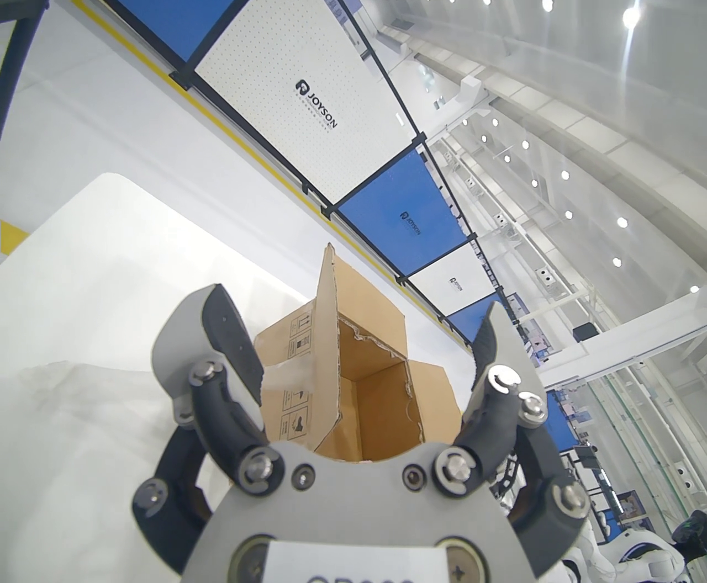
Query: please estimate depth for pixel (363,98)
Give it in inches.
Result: approximately 77.3 in
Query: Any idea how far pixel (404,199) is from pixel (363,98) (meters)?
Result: approximately 0.965 m
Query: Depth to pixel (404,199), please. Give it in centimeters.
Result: approximately 262.9 cm
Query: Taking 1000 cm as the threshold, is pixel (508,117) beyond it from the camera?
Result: no
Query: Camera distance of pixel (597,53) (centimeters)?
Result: approximately 392.6 cm
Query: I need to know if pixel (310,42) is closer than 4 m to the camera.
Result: yes
